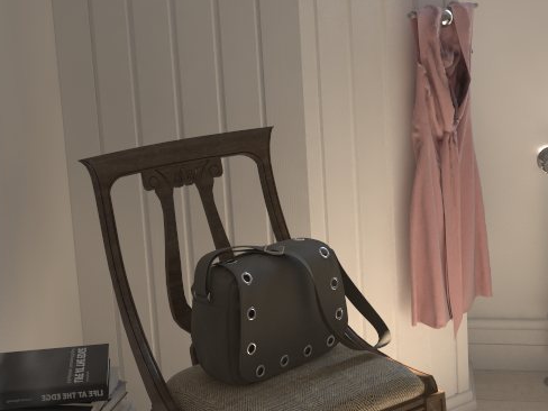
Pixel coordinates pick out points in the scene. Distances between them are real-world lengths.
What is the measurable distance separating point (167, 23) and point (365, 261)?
0.77 m

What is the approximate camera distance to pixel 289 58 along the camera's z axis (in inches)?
91.4

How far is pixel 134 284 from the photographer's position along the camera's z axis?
2522 millimetres

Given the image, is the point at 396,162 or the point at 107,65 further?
the point at 396,162

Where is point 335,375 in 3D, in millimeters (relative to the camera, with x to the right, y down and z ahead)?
(112, 316, 1902)

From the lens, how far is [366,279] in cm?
255

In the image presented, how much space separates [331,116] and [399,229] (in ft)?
1.24

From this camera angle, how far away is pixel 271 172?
86.9 inches

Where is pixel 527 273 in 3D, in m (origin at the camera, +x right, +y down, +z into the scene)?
(0.74, 0.19, 3.03)

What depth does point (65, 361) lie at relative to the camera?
72.3 inches

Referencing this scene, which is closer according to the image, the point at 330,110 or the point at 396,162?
the point at 330,110

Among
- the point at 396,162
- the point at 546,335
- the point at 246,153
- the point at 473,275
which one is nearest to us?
the point at 246,153

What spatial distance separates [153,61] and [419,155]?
70cm

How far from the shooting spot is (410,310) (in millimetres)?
2658

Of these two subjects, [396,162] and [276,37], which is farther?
[396,162]

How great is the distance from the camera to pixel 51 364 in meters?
1.82

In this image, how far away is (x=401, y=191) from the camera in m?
2.57

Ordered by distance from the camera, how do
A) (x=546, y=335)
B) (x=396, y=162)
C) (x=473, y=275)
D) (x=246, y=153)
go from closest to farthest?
(x=246, y=153) → (x=396, y=162) → (x=473, y=275) → (x=546, y=335)

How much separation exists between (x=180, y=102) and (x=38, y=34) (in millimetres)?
379

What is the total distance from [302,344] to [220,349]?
180 mm

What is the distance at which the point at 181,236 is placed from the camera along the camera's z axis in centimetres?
247

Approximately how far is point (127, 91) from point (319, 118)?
472 mm

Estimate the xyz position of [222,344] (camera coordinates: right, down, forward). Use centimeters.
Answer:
(-9, 25, 183)
